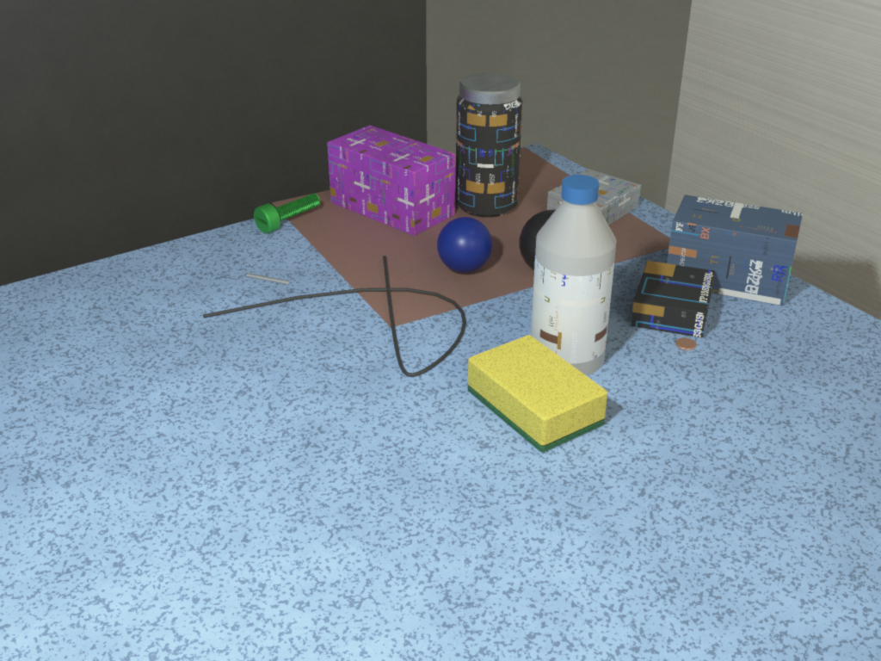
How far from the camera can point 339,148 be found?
1.148m

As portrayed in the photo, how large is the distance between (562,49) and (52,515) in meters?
3.756

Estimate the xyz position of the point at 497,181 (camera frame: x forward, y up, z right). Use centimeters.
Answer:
(113.7, 16.5, 6.3)

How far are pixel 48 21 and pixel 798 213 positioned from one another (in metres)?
0.878

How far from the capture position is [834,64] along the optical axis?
125.1 cm

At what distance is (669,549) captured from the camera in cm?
72.3

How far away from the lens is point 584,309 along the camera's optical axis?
2.833 feet

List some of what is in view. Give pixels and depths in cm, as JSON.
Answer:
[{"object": "box", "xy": [673, 299], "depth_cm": 96.0}]

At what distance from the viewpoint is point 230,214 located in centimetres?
147.4

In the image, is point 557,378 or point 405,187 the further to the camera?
point 405,187

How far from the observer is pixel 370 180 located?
1.136 metres

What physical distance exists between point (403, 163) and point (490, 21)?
3.642 metres

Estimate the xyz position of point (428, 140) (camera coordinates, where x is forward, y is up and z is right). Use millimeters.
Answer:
(3372, 621, -38)

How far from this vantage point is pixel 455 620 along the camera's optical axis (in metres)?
0.669

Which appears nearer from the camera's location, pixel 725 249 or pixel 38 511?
pixel 38 511

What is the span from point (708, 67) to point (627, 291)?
542 millimetres

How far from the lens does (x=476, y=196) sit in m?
1.148

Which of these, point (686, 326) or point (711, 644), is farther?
point (686, 326)
